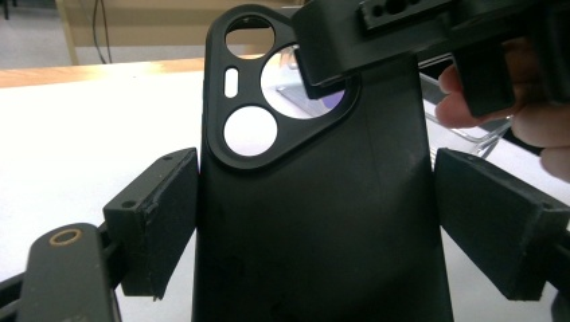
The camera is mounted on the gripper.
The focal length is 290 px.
Q: Estimate how far from the lens the phone case seen at (x=316, y=227) is.
[A] 12.9 cm
[B] 21.0 cm
[C] 7.9 cm
A: [C]
Q: Estimate how far from the lens point (x=393, y=270) is.
[A] 1.9 cm
[B] 7.7 cm
[C] 3.8 cm
A: [B]
Q: Where along the depth axis is point (x=288, y=138), counting from the camera?
[A] 5.0 cm
[B] 13.9 cm
[C] 8.4 cm
[D] 3.0 cm
A: [C]
Q: Next: depth of point (x=108, y=132) minus depth of point (x=459, y=78).
[A] 22.4 cm
[B] 5.5 cm
[C] 14.0 cm
[D] 8.7 cm
A: [C]
Q: How far is point (x=420, y=158) from where the picture was taken?
[A] 1.4 cm
[B] 4.6 cm
[C] 8.4 cm
[D] 2.6 cm
A: [C]
Q: Can you measure point (x=234, y=259) to the phone case seen at (x=316, y=227)?
[A] 2.4 cm
[B] 4.2 cm
A: [A]
